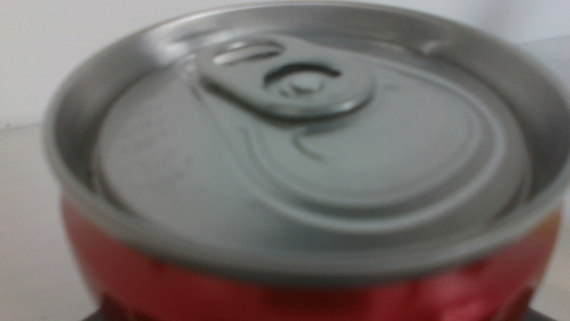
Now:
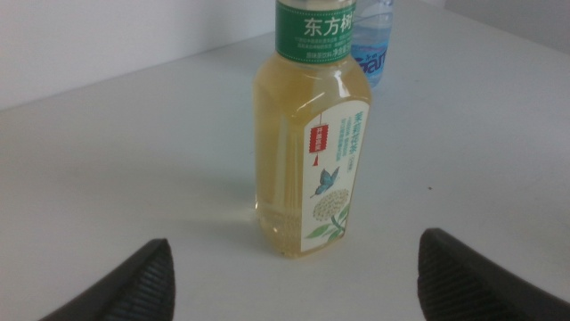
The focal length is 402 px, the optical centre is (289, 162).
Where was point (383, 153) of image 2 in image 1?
out of view
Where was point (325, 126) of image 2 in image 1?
out of view
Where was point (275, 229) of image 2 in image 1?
out of view
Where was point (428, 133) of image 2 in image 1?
out of view
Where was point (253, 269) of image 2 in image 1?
out of view
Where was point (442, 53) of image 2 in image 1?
out of view
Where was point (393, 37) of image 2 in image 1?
out of view
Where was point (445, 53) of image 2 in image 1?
out of view
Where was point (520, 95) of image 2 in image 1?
out of view
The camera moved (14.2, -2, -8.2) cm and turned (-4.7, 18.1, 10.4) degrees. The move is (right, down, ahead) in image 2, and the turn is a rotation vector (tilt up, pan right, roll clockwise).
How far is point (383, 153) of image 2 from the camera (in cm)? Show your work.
In image 1: out of view, so can't triangulate
Depth ≈ 39.2 cm
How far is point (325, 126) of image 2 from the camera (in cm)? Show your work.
In image 1: out of view, so can't triangulate
Depth ≈ 20.7 cm
